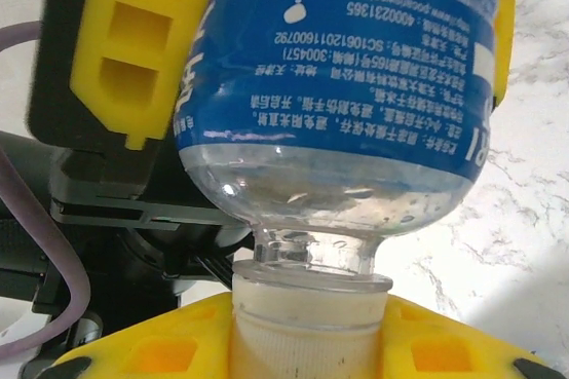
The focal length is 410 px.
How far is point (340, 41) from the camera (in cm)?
6.1
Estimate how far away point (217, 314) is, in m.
0.081
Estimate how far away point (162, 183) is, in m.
0.101
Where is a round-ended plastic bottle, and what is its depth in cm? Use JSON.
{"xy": [335, 102], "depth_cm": 6.1}
